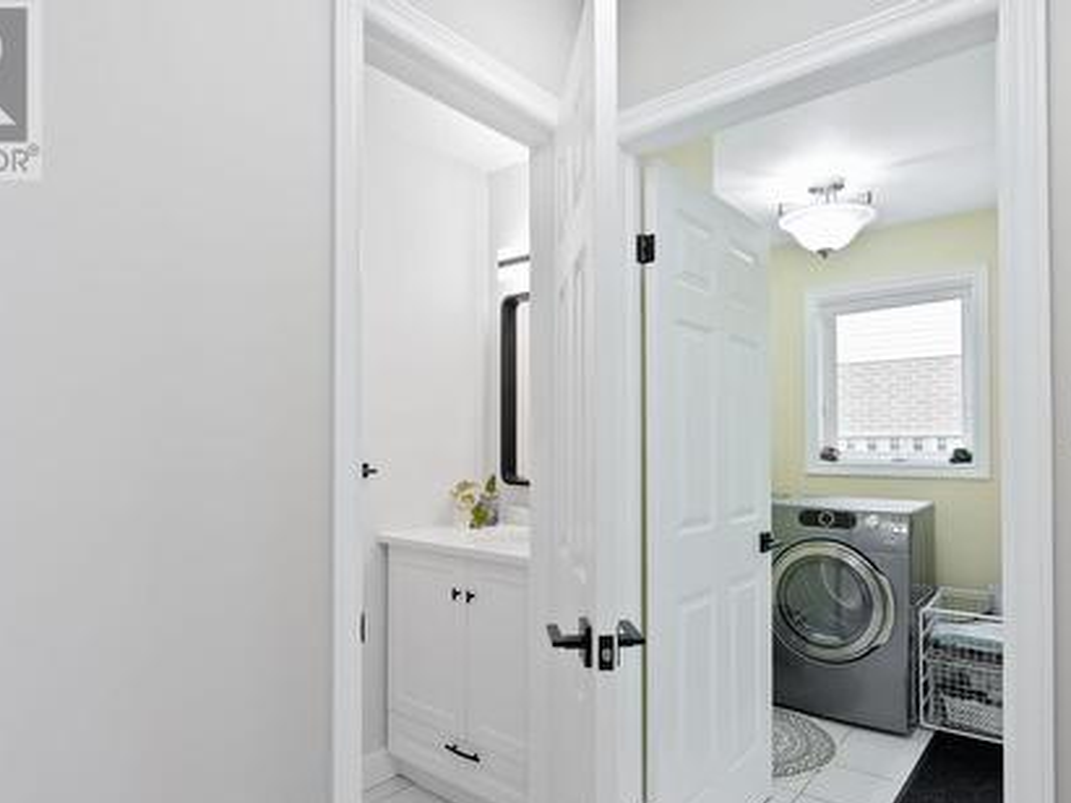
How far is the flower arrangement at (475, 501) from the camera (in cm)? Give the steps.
Opposite edges: (474, 480), (474, 529)
Actual span ≈ 21.7 cm
Apparent span = 529 - 480 = 49 px
Focal length ≈ 660 px
Depth = focal length × actual span / apparent span = 660 × 21.7 / 49 = 292.3 cm
